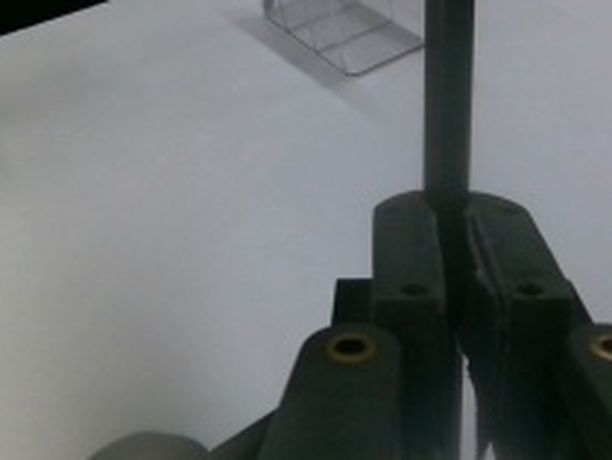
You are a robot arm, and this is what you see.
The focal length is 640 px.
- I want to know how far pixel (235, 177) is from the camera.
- 12.8 in
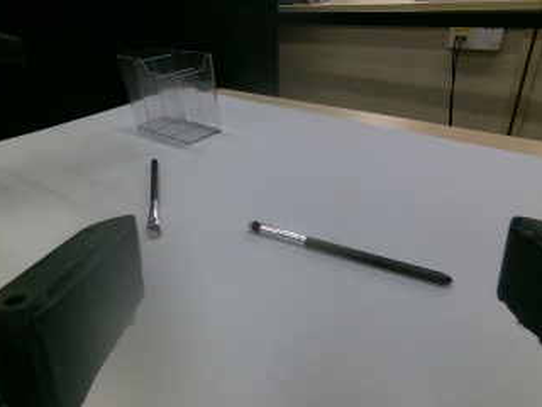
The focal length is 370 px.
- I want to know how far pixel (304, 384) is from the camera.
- 7.3 in
